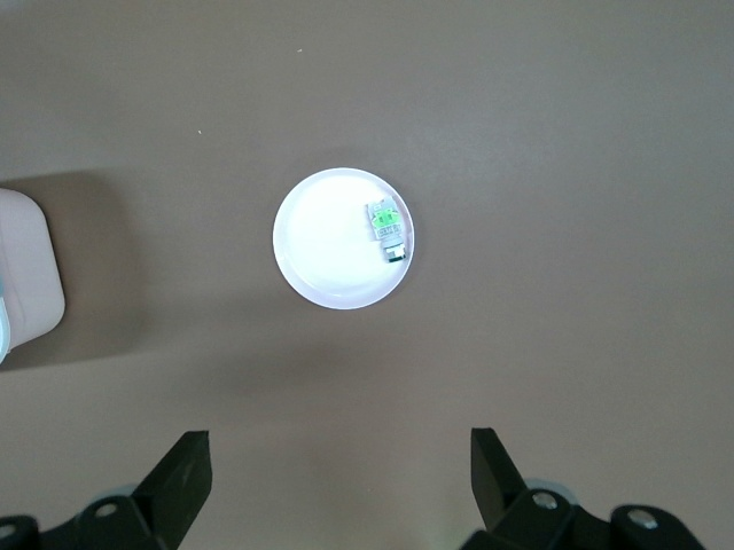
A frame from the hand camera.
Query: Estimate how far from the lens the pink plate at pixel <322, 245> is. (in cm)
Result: 59.4 centimetres
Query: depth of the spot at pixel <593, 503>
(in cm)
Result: 64.1 centimetres
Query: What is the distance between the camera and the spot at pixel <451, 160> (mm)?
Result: 579 millimetres
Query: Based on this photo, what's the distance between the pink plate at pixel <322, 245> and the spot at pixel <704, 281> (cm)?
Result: 51.7 centimetres
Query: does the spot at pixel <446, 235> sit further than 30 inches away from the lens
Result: nope
